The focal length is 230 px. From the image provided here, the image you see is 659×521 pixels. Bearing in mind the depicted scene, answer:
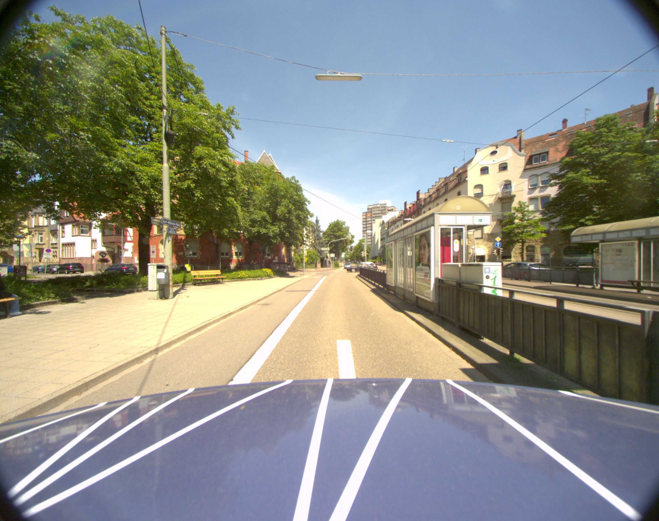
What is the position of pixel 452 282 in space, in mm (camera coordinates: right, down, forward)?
(2603, 407, 4930)

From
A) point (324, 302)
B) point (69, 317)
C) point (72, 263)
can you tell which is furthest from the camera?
point (72, 263)

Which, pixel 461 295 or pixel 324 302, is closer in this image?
pixel 461 295

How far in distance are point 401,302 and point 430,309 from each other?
8.45 ft

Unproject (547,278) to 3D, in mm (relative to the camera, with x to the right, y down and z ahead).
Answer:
(12407, 862, 13265)

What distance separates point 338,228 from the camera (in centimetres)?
6102

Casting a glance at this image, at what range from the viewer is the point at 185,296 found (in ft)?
33.5

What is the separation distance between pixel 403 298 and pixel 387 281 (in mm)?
2456

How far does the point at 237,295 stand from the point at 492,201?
1639 inches

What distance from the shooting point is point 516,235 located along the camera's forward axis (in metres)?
31.8

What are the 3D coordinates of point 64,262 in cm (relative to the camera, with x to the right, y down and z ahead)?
(-4959, -2, 4306)

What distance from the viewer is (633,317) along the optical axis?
6459 millimetres

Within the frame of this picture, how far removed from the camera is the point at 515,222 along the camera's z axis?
33.0m

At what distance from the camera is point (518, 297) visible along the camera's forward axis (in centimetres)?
1019

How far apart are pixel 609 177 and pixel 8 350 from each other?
3192 cm

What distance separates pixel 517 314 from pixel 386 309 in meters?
4.87

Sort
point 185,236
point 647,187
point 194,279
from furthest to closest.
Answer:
point 185,236
point 647,187
point 194,279

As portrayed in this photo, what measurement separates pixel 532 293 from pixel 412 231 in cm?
893

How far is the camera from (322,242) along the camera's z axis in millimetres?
56598

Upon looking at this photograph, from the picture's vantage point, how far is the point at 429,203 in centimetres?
5434

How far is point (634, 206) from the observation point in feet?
50.6

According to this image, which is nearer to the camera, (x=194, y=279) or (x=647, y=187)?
(x=194, y=279)

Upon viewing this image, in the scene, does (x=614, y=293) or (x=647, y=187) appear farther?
(x=647, y=187)
